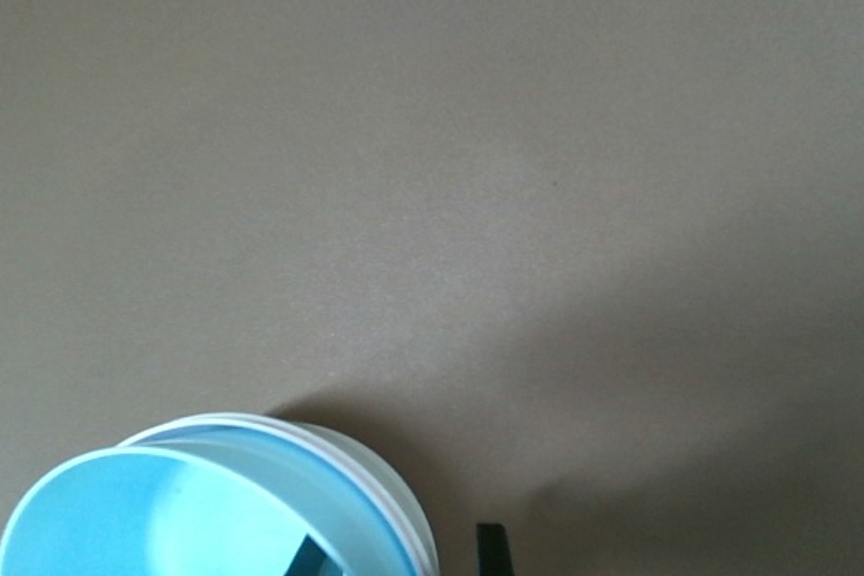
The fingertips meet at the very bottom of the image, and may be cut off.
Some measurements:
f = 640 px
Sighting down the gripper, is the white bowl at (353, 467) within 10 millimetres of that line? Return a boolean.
false
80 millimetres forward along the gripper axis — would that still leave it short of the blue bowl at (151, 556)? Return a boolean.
false
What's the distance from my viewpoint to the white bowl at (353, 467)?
178 millimetres
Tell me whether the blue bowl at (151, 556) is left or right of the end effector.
left
